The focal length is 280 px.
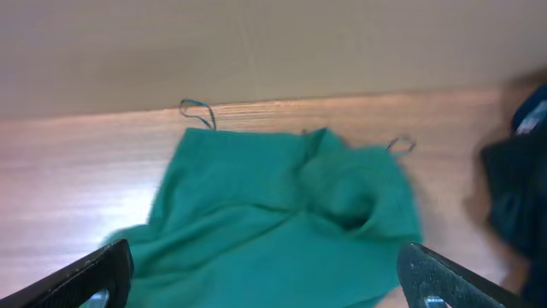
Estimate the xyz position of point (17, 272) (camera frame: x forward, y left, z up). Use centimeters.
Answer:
(39.5, 36.3, -17.1)

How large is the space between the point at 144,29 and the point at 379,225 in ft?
1.17

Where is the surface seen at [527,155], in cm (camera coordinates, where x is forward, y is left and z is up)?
(30.4, -28.4, -0.2)

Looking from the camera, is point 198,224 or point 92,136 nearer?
point 198,224

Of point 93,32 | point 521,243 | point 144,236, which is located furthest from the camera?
point 144,236

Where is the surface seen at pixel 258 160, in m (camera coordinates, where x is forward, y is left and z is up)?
(0.402, 0.018, -0.011)

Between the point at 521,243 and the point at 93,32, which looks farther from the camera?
the point at 93,32

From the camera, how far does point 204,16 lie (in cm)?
29.1

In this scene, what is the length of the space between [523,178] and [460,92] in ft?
0.47

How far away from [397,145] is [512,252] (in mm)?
167

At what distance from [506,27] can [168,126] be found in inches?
18.01

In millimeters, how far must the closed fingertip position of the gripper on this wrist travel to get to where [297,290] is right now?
261

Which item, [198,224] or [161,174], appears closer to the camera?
[198,224]

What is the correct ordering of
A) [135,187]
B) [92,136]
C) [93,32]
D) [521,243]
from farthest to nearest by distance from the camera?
[92,136] → [135,187] → [93,32] → [521,243]

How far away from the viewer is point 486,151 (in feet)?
1.12

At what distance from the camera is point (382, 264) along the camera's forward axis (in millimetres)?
316

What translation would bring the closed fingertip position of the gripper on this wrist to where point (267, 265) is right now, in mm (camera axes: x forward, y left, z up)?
(244, 3, -103)

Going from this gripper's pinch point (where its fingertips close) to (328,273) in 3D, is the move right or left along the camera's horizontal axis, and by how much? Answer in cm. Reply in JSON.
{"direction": "right", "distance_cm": 6.8}

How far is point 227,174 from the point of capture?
0.40 meters

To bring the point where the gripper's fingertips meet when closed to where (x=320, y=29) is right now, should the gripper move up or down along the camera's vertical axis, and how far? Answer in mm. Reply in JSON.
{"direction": "up", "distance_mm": 169}

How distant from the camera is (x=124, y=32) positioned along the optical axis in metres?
0.32

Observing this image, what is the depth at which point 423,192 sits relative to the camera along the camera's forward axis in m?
0.34

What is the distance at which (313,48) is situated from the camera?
327 millimetres

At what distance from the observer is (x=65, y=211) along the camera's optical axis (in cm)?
42.5

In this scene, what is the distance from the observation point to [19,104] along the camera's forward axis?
0.48m

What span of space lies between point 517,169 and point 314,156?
230mm

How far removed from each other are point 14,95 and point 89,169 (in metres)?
0.17
